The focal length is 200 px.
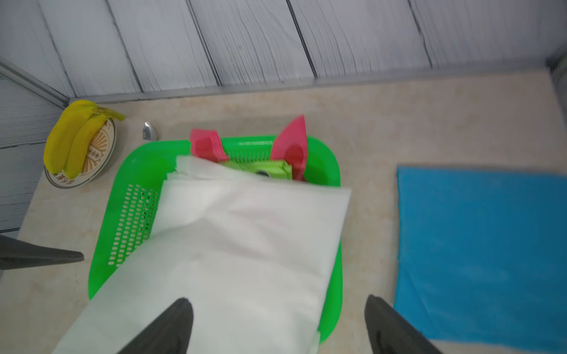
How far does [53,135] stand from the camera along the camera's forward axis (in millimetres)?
426

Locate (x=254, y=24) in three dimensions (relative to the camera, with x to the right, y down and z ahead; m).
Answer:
(-0.046, -0.279, 0.363)

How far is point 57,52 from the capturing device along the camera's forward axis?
443 mm

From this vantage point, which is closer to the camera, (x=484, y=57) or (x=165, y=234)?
(x=165, y=234)

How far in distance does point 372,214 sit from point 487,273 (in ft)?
0.528

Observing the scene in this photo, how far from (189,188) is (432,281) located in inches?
15.30

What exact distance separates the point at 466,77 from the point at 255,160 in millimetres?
426

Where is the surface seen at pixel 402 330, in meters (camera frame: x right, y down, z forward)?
(0.043, 0.047, 0.070)

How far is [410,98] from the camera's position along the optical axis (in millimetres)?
388

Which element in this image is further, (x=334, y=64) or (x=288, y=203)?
(x=334, y=64)

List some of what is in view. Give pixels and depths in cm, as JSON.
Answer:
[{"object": "light green packet", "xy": [270, 170], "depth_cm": 31.3}, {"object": "plate", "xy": [101, 159], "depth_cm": 46.9}]

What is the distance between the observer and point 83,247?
43.8cm

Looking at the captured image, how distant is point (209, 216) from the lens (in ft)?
0.966

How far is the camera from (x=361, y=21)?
13.03 inches

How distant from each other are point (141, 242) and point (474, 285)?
20.60 inches

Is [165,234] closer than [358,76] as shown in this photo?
Yes

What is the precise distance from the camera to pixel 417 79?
1.289ft

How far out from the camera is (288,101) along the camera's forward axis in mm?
438
